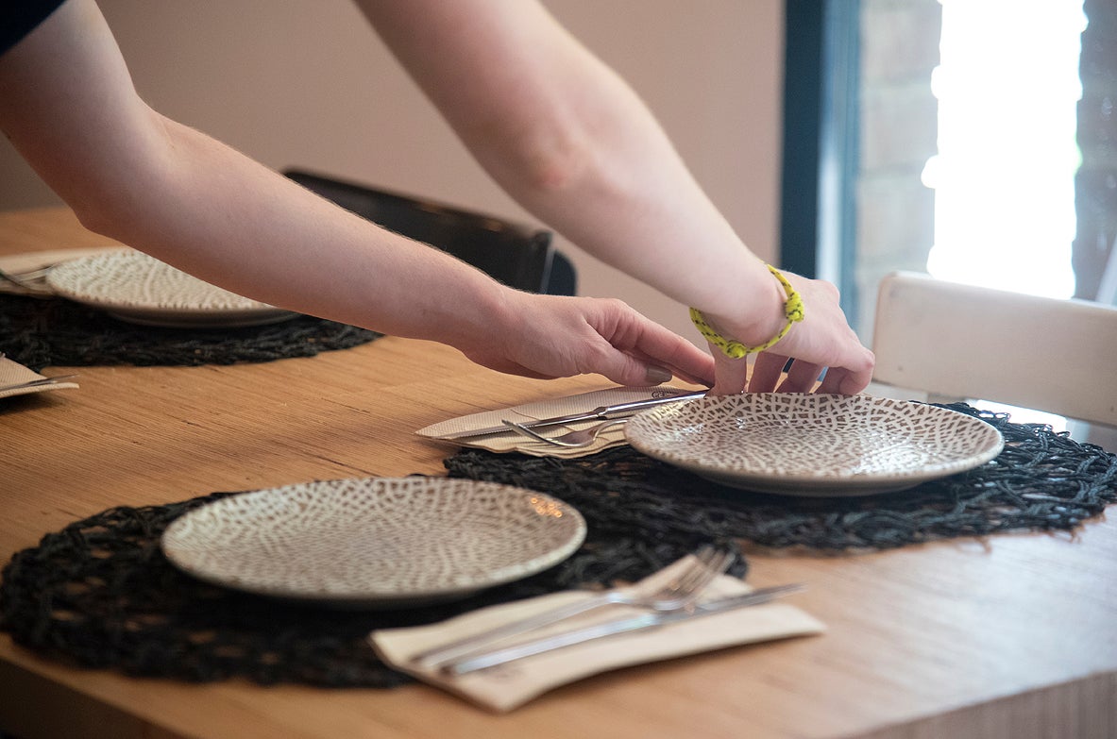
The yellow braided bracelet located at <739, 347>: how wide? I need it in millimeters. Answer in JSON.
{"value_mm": 66}
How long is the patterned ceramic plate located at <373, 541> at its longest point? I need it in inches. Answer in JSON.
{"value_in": 10.5}
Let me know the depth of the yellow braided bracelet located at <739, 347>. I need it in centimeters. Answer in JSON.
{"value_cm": 143.1}
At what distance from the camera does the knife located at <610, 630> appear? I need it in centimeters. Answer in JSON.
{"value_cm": 102.5}
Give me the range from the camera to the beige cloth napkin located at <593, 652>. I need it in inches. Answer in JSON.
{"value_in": 39.6}
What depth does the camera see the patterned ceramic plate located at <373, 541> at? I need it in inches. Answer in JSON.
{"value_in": 46.1}
